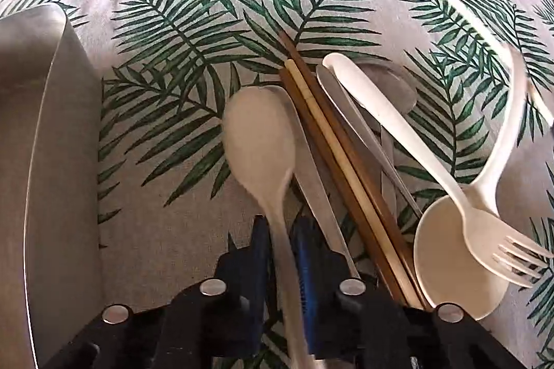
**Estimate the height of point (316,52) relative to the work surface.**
0.000 m.

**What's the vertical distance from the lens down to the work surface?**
0.132 m.

